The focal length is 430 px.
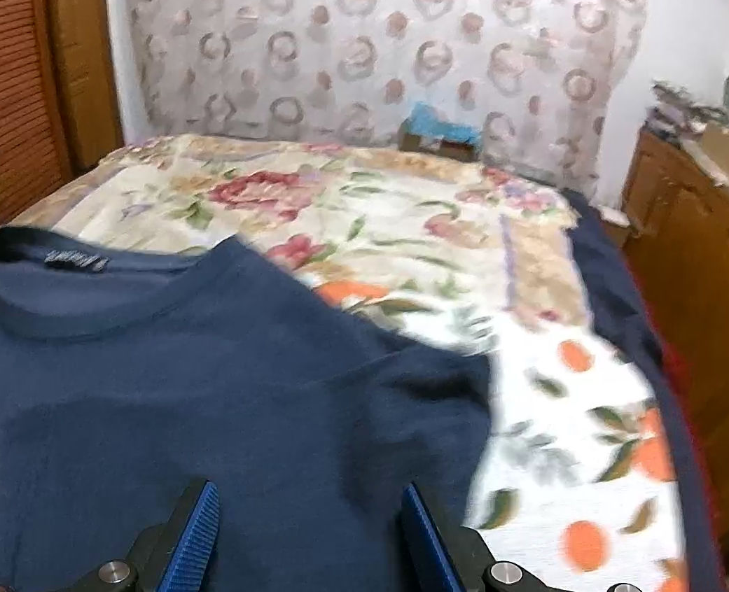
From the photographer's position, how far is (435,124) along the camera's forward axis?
166.8cm

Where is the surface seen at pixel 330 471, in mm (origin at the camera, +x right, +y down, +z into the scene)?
(-10, 53, 125)

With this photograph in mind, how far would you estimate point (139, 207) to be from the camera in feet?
2.79

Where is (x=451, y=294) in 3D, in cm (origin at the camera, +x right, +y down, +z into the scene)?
(13.5, -0.5, 67.3)

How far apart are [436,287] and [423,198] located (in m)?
0.34

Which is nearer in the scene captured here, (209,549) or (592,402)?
(209,549)

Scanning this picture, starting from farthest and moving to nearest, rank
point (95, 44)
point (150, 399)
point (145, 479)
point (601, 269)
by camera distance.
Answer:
point (95, 44), point (601, 269), point (150, 399), point (145, 479)

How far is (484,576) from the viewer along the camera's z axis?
2.67 inches

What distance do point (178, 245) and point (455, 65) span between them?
4.652 ft

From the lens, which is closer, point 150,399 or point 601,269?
point 150,399

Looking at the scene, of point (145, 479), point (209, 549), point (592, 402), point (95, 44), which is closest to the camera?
point (209, 549)

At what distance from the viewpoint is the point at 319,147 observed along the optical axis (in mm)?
1217

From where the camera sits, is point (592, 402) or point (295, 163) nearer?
point (592, 402)

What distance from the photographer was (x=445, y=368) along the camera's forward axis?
15.5cm

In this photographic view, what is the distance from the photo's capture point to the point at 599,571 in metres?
0.11

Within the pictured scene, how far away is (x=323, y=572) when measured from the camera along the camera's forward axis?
0.10 m

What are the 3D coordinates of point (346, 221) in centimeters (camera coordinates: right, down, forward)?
(-3.2, -14.6, 83.9)

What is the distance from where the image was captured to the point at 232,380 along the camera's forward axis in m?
0.15

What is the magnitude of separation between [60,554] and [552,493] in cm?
17.1

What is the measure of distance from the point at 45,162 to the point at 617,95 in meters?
2.10

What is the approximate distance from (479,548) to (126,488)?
0.362ft

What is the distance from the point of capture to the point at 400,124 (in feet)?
5.80

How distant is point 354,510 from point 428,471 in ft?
0.09
